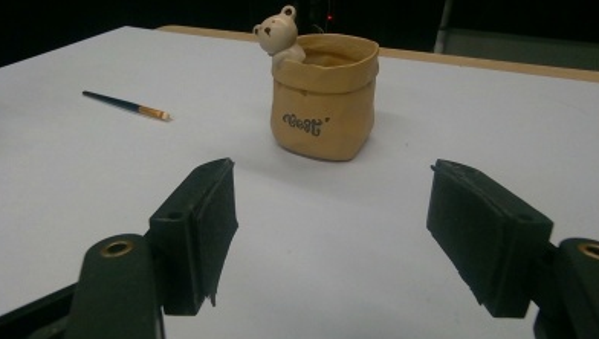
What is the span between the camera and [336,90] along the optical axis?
22.0 cm

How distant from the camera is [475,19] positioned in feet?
4.655

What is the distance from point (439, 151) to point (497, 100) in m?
0.118

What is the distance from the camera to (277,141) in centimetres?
28.9

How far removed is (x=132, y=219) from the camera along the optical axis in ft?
0.738

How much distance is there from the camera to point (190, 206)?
0.073m

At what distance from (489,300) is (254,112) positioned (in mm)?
287

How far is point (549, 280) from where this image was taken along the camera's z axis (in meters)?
0.062

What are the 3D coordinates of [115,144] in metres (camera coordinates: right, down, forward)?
(-0.167, -0.023, 0.302)

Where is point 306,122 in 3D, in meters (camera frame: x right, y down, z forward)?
(0.005, -0.034, 0.240)

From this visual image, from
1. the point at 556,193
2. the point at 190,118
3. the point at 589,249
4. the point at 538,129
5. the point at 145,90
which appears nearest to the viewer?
the point at 589,249

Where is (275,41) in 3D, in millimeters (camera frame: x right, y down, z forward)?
(-16, -85, 221)

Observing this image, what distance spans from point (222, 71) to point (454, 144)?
11.65 inches

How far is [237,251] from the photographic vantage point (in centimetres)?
19.8

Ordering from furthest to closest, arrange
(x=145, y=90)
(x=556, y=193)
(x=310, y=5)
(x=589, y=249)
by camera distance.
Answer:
(x=310, y=5)
(x=145, y=90)
(x=556, y=193)
(x=589, y=249)

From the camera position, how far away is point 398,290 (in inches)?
6.72

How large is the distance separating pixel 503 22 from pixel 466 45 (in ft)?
0.533

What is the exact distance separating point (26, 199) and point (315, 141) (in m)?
0.219

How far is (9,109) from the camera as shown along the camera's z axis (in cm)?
37.4

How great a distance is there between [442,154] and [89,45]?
574 mm

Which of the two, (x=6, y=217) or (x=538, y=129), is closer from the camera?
(x=6, y=217)

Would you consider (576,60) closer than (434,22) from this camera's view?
Yes

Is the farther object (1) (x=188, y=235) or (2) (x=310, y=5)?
(2) (x=310, y=5)
